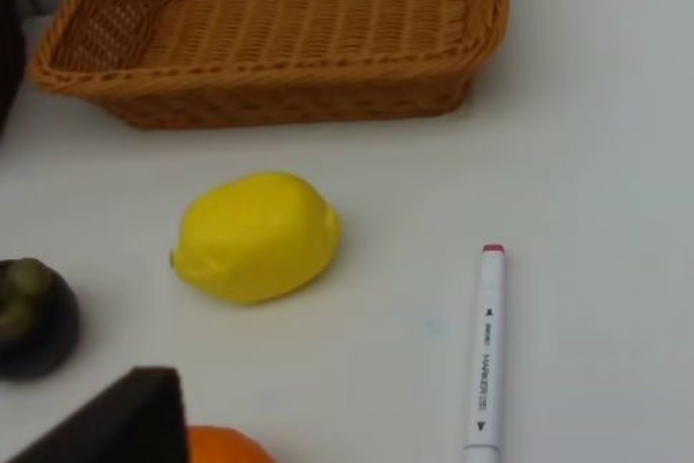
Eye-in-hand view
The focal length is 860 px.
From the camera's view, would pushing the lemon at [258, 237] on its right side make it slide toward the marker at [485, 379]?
no
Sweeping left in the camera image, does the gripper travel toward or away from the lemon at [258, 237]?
toward
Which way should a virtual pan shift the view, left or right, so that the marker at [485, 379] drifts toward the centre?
right
